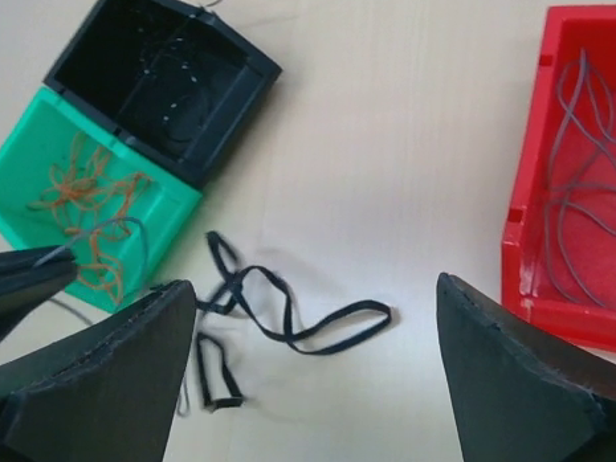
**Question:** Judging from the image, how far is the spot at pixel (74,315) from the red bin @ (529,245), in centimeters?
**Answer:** About 39.9 centimeters, straight-line.

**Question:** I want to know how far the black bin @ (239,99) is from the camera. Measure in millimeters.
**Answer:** Close to 420 millimeters.

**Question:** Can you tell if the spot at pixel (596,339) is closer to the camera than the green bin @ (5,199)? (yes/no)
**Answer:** yes

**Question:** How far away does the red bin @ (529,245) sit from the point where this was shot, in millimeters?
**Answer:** Around 282 millimeters.

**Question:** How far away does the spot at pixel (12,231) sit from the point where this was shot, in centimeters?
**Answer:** Close to 43.6 centimeters.

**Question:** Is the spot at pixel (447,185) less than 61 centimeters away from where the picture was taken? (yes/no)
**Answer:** yes

